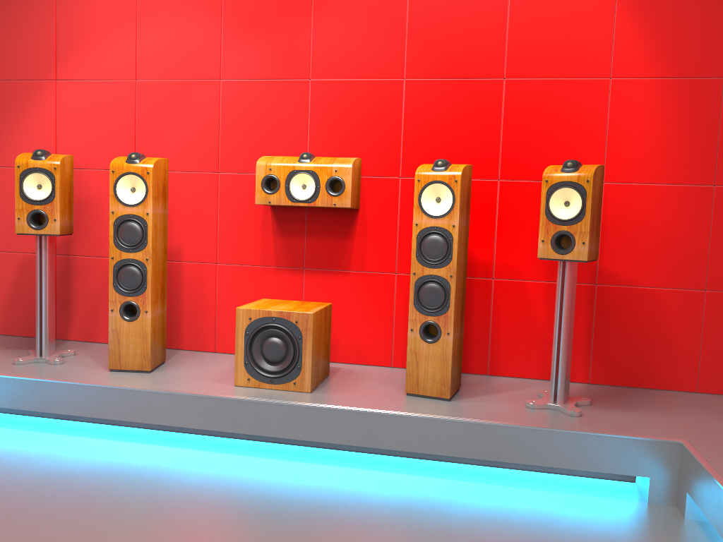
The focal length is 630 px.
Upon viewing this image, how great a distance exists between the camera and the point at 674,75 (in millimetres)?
2958

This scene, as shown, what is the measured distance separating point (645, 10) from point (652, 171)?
757mm

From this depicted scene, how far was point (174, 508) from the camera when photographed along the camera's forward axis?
217 cm

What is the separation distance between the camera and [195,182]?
346cm

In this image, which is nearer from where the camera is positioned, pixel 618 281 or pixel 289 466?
pixel 289 466

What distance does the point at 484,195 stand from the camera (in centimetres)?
316

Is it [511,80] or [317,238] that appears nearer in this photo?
[511,80]

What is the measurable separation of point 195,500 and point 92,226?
1970 millimetres

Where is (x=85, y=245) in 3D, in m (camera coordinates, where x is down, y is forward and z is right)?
(-0.15, 3.61, -1.60)

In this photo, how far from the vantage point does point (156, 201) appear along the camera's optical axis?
2992 millimetres

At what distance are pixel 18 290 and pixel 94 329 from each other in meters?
0.54

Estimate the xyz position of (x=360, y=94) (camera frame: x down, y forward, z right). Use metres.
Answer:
(-0.92, 3.25, -0.01)

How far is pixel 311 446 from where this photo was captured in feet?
9.23

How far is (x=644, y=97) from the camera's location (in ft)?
9.81

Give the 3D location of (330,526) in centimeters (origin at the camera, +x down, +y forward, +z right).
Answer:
(85, 209, -10)

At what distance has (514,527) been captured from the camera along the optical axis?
2133mm

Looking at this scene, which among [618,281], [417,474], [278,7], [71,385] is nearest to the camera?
[417,474]

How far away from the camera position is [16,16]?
3.59 metres

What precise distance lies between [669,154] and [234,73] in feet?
7.38

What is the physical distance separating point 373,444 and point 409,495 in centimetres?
27

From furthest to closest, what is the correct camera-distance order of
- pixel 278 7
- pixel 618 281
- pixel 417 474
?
pixel 278 7 → pixel 618 281 → pixel 417 474

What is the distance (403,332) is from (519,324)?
0.59 metres

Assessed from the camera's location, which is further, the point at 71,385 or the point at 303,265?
the point at 303,265
